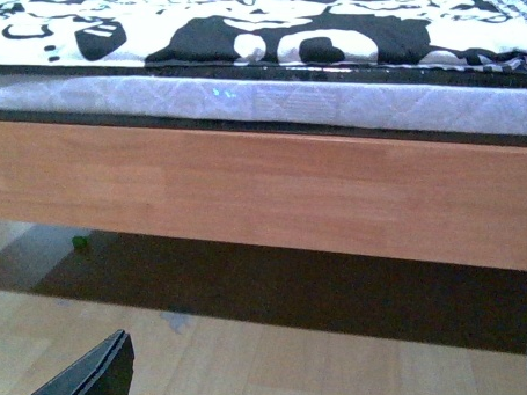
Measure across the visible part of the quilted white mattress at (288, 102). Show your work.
True size ≈ 5.0 cm
Edge pixels: (288, 122), (290, 82)
Size in pixels = √((290 - 288)² + (122 - 82)²) = 40 px
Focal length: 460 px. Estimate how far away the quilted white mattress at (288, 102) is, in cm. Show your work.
Depth = focal length · true size / size in pixels = 460 · 5.0 / 40 = 57.5 cm
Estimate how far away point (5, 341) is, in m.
0.88
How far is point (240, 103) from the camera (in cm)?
61.5
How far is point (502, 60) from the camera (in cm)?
55.2
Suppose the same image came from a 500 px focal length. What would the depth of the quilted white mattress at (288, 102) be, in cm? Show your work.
Depth = focal length · true size / size in pixels = 500 · 5.0 / 40 = 62.5 cm
